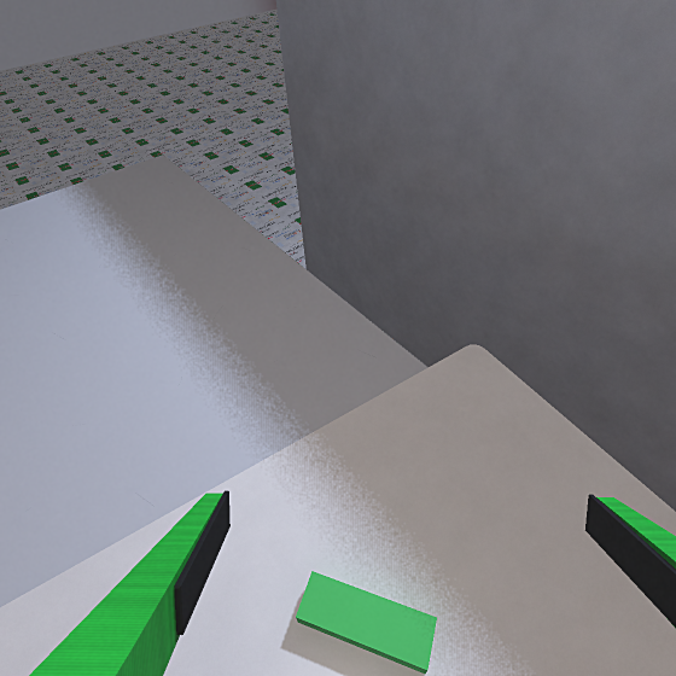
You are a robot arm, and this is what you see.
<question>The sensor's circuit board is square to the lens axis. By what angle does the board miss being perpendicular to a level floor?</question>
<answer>47°</answer>
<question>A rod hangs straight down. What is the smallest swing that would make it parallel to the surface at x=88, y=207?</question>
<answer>90°</answer>
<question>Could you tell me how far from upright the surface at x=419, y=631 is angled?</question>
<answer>90°</answer>
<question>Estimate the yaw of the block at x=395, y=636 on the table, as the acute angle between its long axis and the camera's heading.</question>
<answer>68°</answer>
